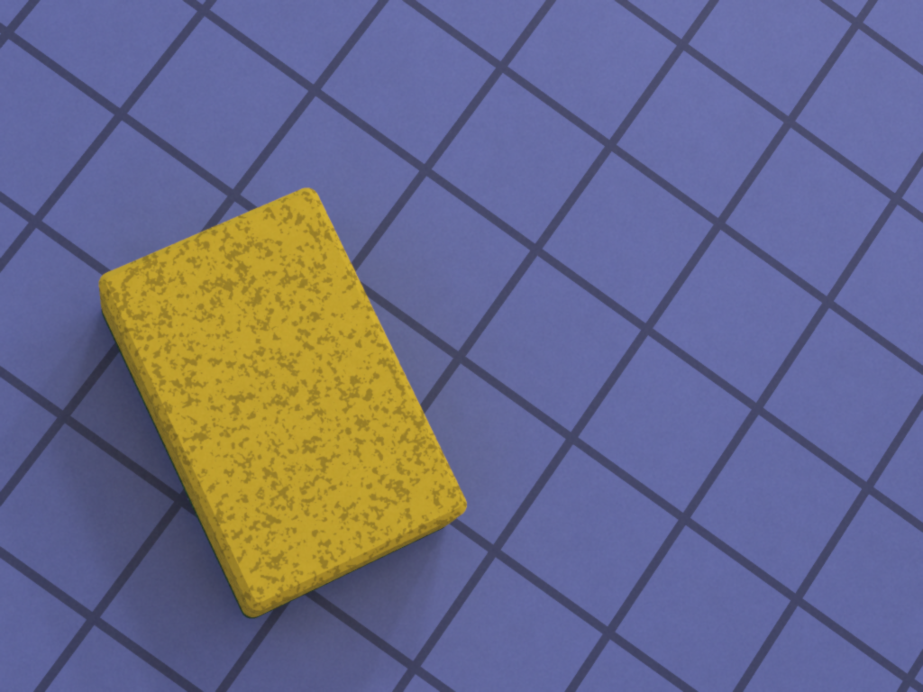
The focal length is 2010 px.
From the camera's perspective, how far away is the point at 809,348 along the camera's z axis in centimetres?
61.4

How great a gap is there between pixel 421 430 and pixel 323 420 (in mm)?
27

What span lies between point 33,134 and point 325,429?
130 millimetres

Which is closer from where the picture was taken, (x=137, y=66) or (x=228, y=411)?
(x=228, y=411)

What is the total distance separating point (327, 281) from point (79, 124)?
97 millimetres

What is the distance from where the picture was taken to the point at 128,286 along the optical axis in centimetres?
54.7

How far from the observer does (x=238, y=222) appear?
555 millimetres

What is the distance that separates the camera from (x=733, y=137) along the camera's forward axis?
624 millimetres

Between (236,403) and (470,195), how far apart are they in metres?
0.108

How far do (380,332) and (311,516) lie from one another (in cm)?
5.5

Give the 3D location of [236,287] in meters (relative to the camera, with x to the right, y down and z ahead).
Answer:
(-0.062, -0.016, 0.552)

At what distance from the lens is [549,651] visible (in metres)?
0.583

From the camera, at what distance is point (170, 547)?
57.3cm

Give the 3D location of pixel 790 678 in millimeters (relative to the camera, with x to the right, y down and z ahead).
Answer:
(97, 98, 593)

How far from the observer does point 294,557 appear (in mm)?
540

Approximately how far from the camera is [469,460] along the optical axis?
0.591 metres

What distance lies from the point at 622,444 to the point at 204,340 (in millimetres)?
133

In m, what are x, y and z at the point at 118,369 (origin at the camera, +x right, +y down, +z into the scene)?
(-0.099, 0.007, 0.580)

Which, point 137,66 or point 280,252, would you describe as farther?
point 137,66

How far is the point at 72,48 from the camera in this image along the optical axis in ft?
1.959
